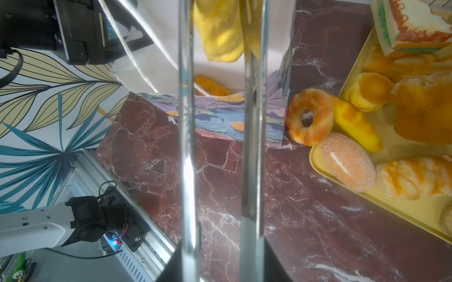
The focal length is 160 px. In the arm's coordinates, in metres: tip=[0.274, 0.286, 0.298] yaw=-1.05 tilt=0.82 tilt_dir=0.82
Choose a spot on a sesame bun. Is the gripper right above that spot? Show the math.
Sesame bun: at (347, 165)
Spot straight below the gripper: (261, 203)
Gap right in the picture ≈ 0.154 m
Gap up in the picture ≈ 0.065 m
Picture right, in the arm's axes = (cos(yaw), sin(yaw)) = (cos(-1.05), sin(-1.05)) = (0.498, -0.867)
Picture up, in the arm's axes = (-sin(yaw), cos(yaw)) = (0.867, 0.498)
Move = gap right * picture right + gap up * picture up = 0.154 * (0.498, -0.867) + 0.065 * (0.867, 0.498) = (0.133, -0.101) m
Goal = tip + move = (0.274, 0.286) + (0.133, -0.101) = (0.407, 0.185) m
Distance to move = sqrt(0.133^2 + (-0.101)^2) = 0.167 m
Lined up (within 0.02 m)? 0.167 >= 0.02, so no
